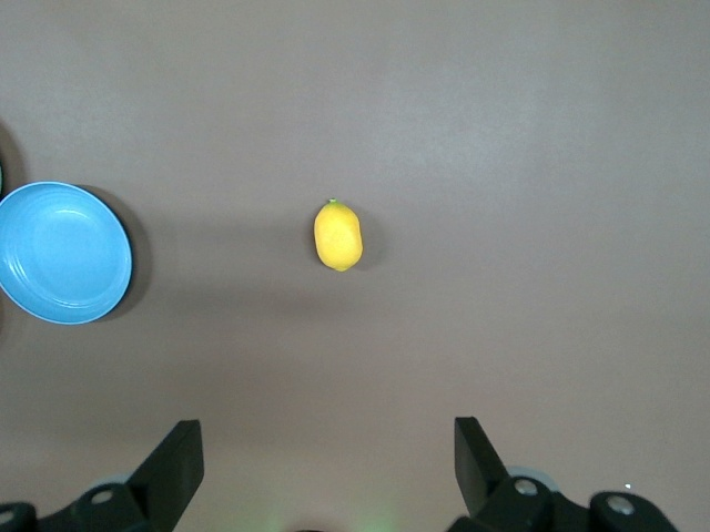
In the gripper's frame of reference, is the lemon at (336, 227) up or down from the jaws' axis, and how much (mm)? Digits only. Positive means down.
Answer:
-66
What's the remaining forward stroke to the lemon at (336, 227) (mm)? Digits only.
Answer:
380
